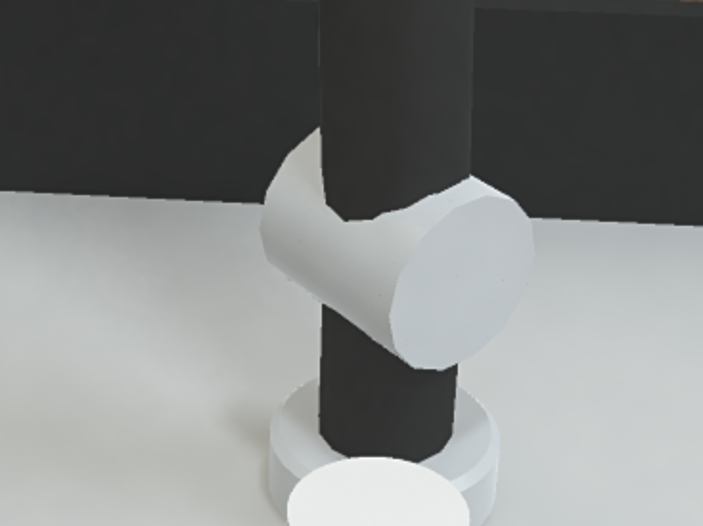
Q: How far does point (336, 278) sit from point (299, 400) (m)? A rough figure will do. Return JSON.
A: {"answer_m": 0.10}
Q: Of point (487, 111) and point (479, 463), which lies nearer to the camera? Return JSON.
A: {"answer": "point (479, 463)"}
Q: How far away from the viewer does point (299, 400) sit (m)? A rough figure will do. Return JSON.
A: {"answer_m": 0.80}
Q: Which one is deeper in the image, point (510, 21) or point (324, 314)? Return JSON.
A: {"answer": "point (510, 21)"}
Q: Please determine how far apart point (479, 463) and point (487, 111) are. [m] A rough figure will do. Return JSON.
A: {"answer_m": 0.27}
Q: how far point (510, 21) from point (430, 417)
[m] A rough figure will do. Return JSON.
A: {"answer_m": 0.28}
